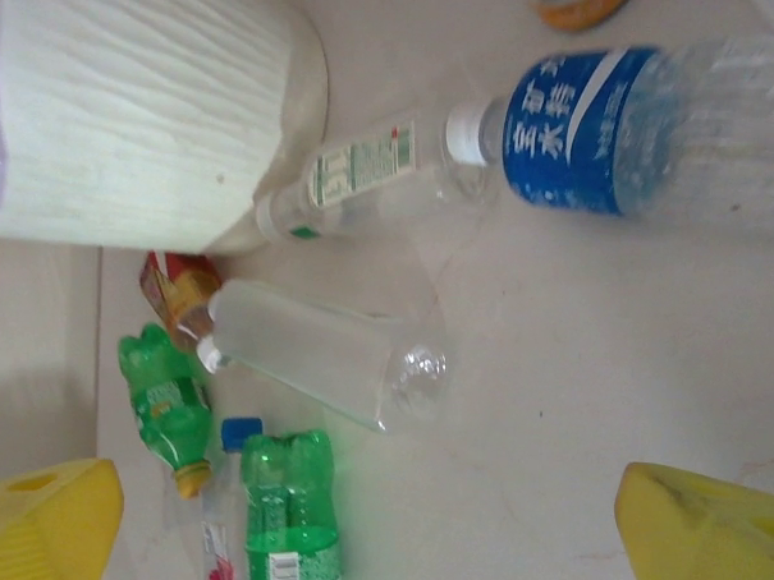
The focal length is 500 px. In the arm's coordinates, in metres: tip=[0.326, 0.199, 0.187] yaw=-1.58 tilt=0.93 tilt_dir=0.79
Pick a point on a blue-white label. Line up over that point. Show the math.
Blue-white label: pixel (567, 102)
Where the gripper would land: (640, 422)
Offset right in the picture ≈ 0.000 m
Offset up in the picture ≈ 0.121 m
Picture right, in the arm's axes = (cos(yaw), sin(yaw)) = (cos(-1.58), sin(-1.58)) = (-0.009, -1.000)
Picture up, in the arm's axes = (-sin(yaw), cos(yaw)) = (1.000, -0.009)
Move = offset right × picture right + offset up × picture up = 0.000 × (-0.009, -1.000) + 0.121 × (1.000, -0.009) = (0.121, -0.001) m
Goal = tip + move = (0.326, 0.199) + (0.121, -0.001) = (0.447, 0.198) m
Length of the move = √(0.121² + (-0.001)²) = 0.121 m
Lined up before moving (within 0.02 m)? 0.121 ≥ 0.02, so no
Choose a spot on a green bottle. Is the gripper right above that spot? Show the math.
Green bottle: pixel (166, 377)
Where the gripper would land: (640, 422)
Offset right in the picture ≈ -0.368 m
Offset up in the picture ≈ 0.015 m
Picture right, in the arm's axes = (cos(yaw), sin(yaw)) = (cos(-1.58), sin(-1.58)) = (-0.009, -1.000)
Picture up, in the arm's axes = (-sin(yaw), cos(yaw)) = (1.000, -0.009)
Move = offset right × picture right + offset up × picture up = -0.368 × (-0.009, -1.000) + 0.015 × (1.000, -0.009) = (0.018, 0.368) m
Goal = tip + move = (0.326, 0.199) + (0.018, 0.368) = (0.344, 0.567) m
Length of the move = √(0.018² + 0.368²) = 0.368 m
Lined up (within 0.02 m)? 0.368 ≥ 0.02, so no
